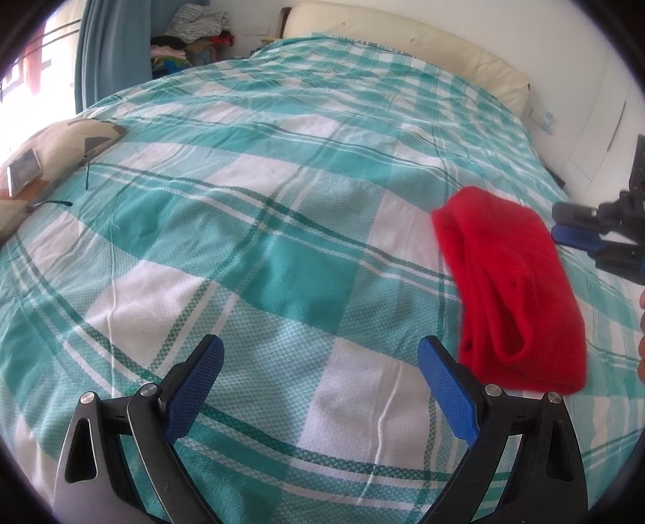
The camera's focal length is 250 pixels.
more distant of the surface at (x=317, y=114) / the surface at (x=329, y=398) = the surface at (x=317, y=114)
depth at the surface at (x=423, y=430) = 11.9 cm
measured depth of the surface at (x=382, y=241) = 21.8 cm
estimated depth of the surface at (x=353, y=250) = 20.5 cm
closest between the surface at (x=487, y=108) and the surface at (x=437, y=219) = the surface at (x=437, y=219)
